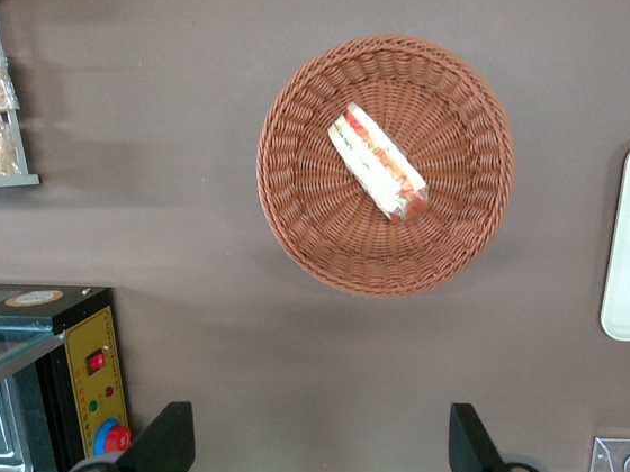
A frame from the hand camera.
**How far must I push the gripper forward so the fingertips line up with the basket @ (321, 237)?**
40.7 centimeters

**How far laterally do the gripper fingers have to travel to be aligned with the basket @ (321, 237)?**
3.2 centimeters left

